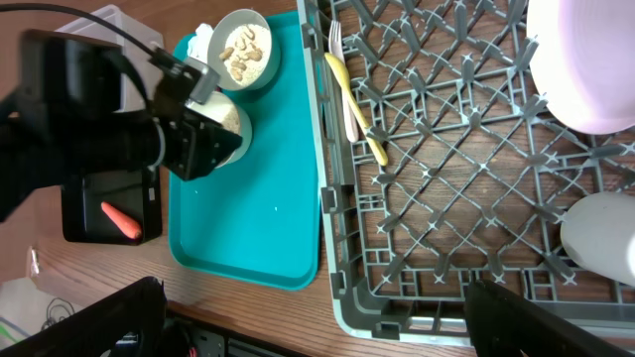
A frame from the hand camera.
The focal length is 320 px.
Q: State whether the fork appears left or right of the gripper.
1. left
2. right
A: 2.
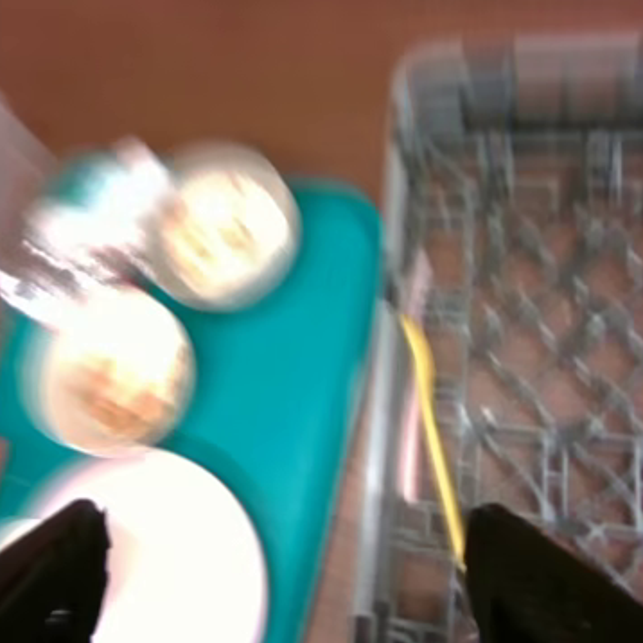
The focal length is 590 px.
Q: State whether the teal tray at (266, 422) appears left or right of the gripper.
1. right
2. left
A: 2.
